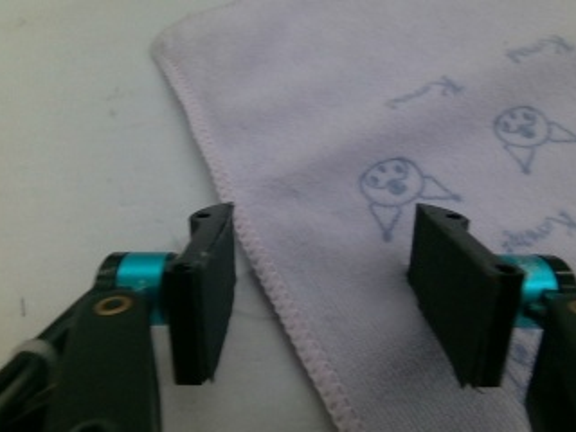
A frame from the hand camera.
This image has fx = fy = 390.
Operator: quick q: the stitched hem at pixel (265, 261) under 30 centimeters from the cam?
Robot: yes
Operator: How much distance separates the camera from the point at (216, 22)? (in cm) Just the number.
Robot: 16.8
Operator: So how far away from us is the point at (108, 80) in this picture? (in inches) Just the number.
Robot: 5.8
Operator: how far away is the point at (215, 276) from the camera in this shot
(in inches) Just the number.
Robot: 3.0
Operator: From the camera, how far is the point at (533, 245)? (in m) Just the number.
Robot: 0.098
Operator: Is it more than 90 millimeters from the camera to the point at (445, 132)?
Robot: yes
